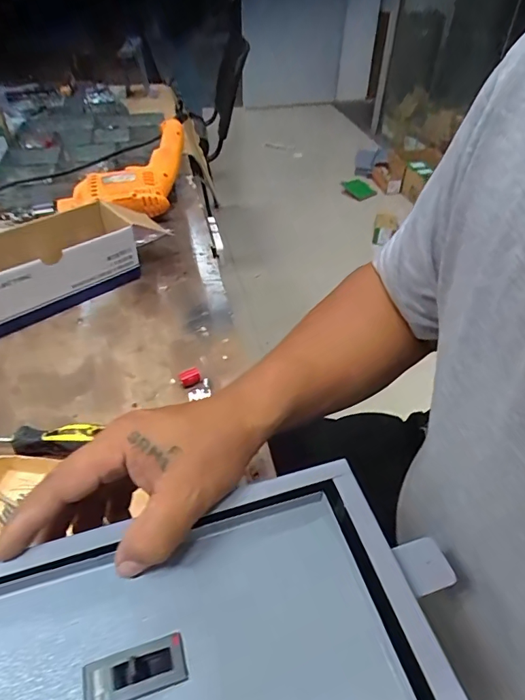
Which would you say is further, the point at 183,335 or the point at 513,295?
the point at 183,335

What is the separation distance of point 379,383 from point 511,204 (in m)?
0.217

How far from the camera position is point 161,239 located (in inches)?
27.37

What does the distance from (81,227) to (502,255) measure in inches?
21.95

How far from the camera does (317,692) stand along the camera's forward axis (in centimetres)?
23.2

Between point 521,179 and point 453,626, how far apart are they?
291 mm

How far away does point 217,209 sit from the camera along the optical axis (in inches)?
81.91

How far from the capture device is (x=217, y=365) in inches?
20.46

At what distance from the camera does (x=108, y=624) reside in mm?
251

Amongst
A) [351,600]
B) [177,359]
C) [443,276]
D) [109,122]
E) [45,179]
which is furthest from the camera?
[109,122]

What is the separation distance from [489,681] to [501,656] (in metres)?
0.029

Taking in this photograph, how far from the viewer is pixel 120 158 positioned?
84.3 cm

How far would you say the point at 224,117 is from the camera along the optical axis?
1.651m

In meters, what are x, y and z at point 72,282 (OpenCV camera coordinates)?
(-0.238, -0.085, 0.564)

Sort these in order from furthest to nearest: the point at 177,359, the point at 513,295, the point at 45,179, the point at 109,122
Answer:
the point at 109,122
the point at 45,179
the point at 177,359
the point at 513,295

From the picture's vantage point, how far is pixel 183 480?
0.257 m

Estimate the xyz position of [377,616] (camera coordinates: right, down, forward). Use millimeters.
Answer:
(65, 151, 254)

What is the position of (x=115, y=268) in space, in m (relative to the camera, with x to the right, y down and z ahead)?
(-0.196, -0.109, 0.601)

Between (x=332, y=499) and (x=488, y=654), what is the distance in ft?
0.447

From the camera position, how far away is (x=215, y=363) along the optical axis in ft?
1.713

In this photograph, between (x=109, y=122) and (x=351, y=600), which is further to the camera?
(x=109, y=122)

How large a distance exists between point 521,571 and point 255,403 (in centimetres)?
18.1

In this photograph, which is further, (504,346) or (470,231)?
(470,231)
